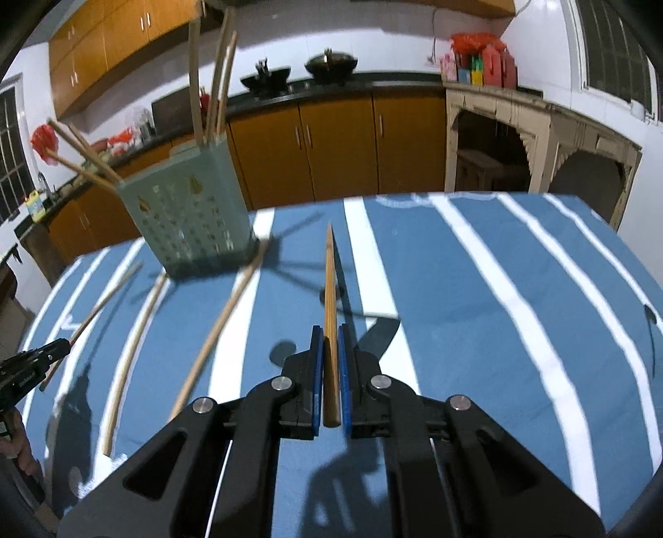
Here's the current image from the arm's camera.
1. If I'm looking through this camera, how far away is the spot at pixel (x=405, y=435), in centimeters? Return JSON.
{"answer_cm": 5.1}
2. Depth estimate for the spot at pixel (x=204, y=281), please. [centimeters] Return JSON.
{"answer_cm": 28.0}
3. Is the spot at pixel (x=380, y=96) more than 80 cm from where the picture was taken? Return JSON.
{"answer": true}
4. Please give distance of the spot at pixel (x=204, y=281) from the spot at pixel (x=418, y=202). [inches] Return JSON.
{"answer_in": 12.3}
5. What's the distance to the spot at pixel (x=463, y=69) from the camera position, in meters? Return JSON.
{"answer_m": 1.218}
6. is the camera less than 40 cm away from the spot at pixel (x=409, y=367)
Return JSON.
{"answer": true}
